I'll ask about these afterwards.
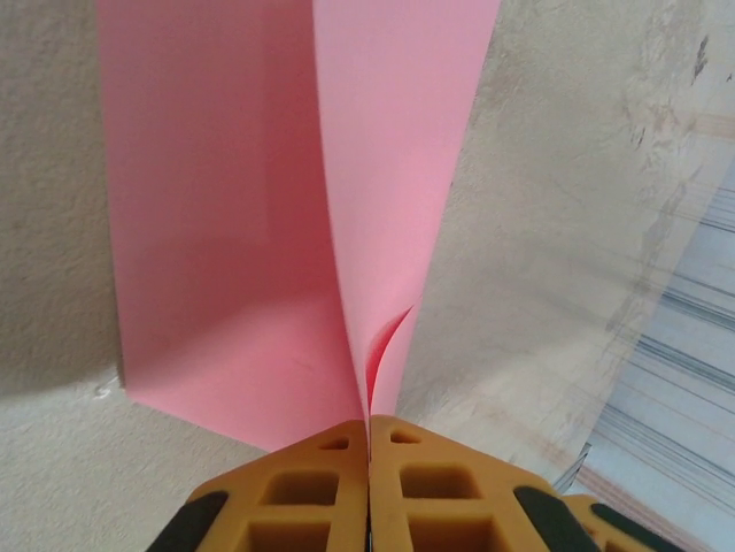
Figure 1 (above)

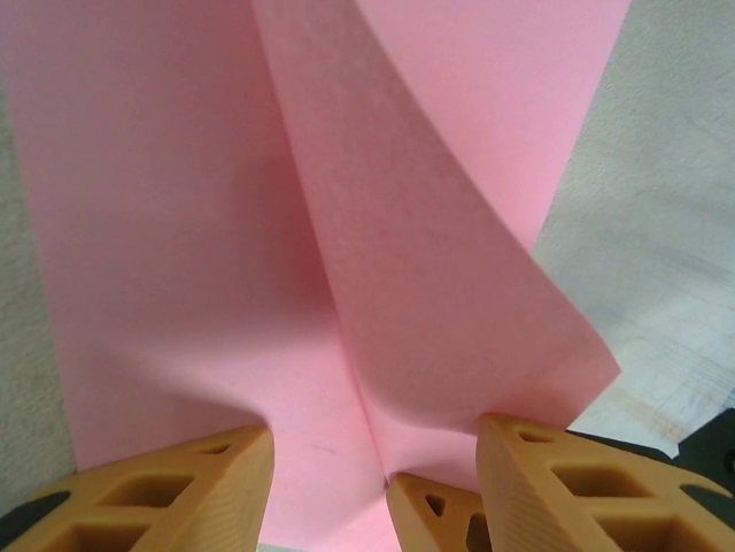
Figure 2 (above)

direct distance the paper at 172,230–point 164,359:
22 mm.
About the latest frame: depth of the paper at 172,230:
62 mm.
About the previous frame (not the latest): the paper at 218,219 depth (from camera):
88 mm.
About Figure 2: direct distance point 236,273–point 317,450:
51 mm.
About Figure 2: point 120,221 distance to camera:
58 mm.
